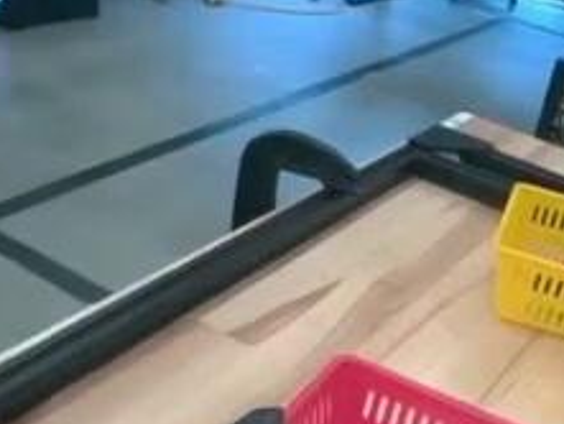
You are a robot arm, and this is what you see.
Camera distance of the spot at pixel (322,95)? 131.1 inches
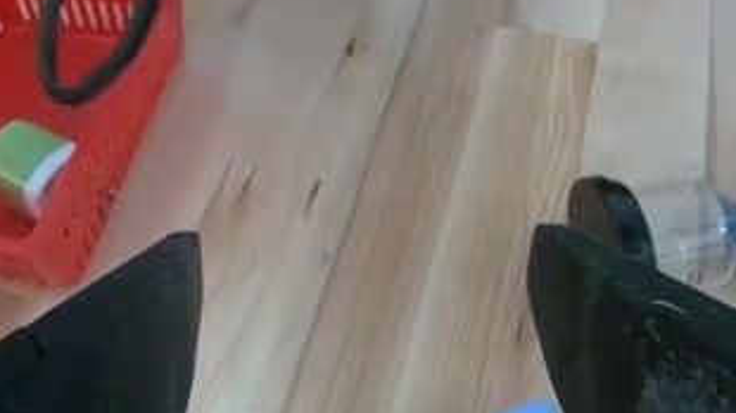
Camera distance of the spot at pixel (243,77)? 13.0 inches
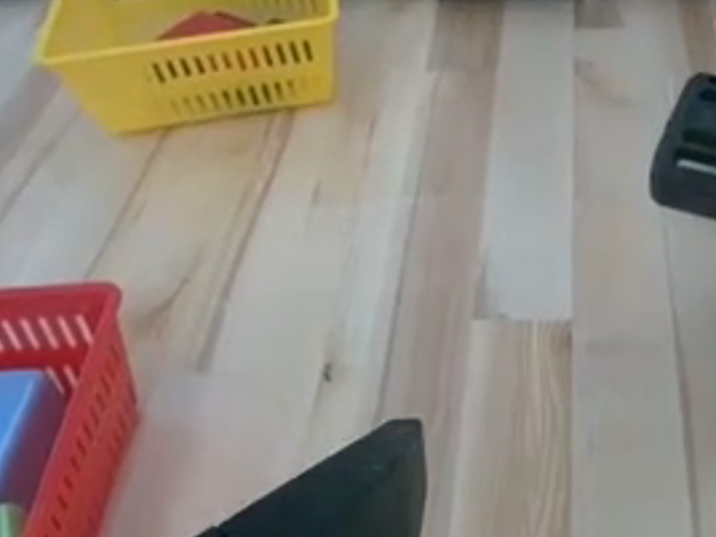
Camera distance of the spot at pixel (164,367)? 15.5 inches
